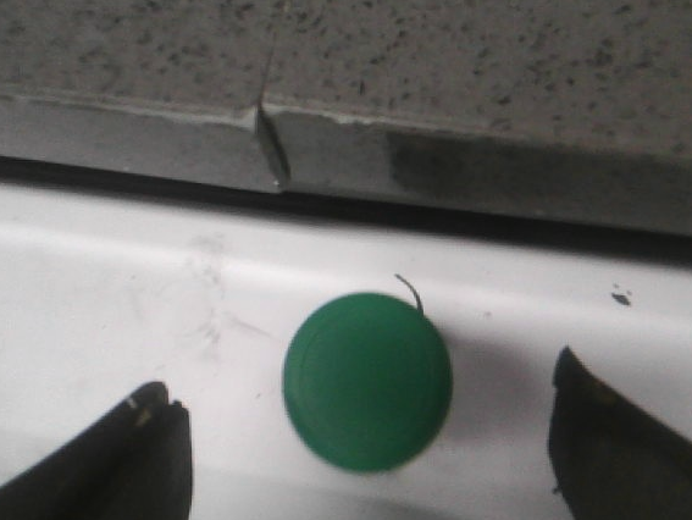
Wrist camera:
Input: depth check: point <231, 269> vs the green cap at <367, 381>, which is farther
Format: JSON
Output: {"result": "point <231, 269>"}
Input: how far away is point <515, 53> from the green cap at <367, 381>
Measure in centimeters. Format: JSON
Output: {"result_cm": 8.0}
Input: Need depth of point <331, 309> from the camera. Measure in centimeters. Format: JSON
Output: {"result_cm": 14.1}
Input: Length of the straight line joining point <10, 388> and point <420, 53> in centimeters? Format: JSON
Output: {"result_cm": 18.1}
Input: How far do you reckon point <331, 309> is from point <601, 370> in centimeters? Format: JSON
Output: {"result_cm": 11.3}
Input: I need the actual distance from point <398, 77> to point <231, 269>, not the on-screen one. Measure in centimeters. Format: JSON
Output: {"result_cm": 11.3}
